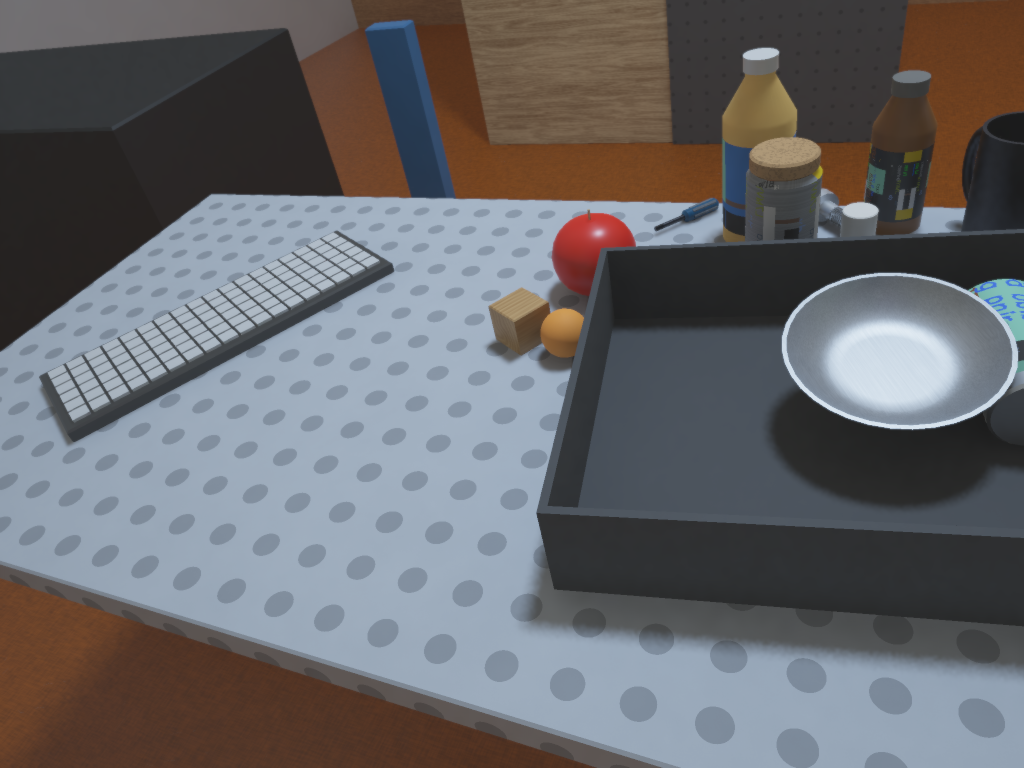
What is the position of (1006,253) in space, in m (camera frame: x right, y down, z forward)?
(0.380, -0.100, 0.593)

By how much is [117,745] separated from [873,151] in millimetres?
1422

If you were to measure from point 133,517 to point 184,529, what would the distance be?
0.055 meters

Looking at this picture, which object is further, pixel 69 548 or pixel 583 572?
pixel 69 548

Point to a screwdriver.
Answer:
(692, 213)

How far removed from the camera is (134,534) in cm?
60.8

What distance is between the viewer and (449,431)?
0.636 meters

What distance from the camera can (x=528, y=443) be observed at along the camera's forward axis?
1.996 feet

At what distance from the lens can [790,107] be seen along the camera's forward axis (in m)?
0.691

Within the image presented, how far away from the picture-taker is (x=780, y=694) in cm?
42.1

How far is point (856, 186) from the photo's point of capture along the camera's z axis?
2.294m

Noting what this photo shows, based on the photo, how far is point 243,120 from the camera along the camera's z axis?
4.436ft

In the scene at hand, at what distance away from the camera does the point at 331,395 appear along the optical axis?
70.3 cm

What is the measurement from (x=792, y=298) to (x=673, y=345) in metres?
0.108

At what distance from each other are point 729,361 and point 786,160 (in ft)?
0.559

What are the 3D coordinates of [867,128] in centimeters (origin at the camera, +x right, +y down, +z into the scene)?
(113.4, -81.5, 246.5)

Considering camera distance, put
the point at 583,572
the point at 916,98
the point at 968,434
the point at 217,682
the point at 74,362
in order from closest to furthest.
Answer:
the point at 583,572 → the point at 968,434 → the point at 916,98 → the point at 74,362 → the point at 217,682

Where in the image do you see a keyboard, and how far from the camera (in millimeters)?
[207, 332], 795 millimeters

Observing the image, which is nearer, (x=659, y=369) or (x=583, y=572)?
(x=583, y=572)
